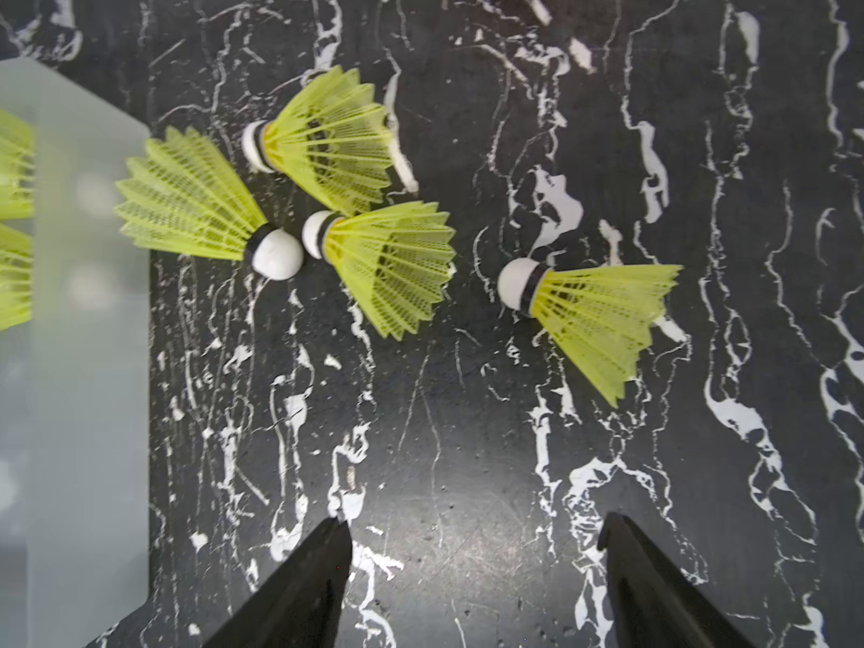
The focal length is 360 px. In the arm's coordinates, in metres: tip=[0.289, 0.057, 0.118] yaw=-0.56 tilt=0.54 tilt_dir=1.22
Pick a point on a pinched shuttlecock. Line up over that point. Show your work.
Pinched shuttlecock: pixel (598, 306)
Spot straight below the gripper: (502, 438)
Offset right in the image ≈ 0.043 m
Offset up in the image ≈ 0.063 m
Image right, in the arm's axes = (cos(yaw), sin(yaw)) = (cos(-0.56), sin(-0.56)) = (0.847, -0.531)
Image up, in the arm's axes = (-sin(yaw), cos(yaw)) = (0.531, 0.847)
Move = offset right · image right + offset up · image up = 0.043 · (0.847, -0.531) + 0.063 · (0.531, 0.847) = (0.070, 0.031) m
Goal = tip + move = (0.289, 0.057) + (0.070, 0.031) = (0.359, 0.088) m
Length of the move = √(0.070² + 0.031²) = 0.077 m
Lined up already (within 0.02 m)? 0.077 ≥ 0.02, so no
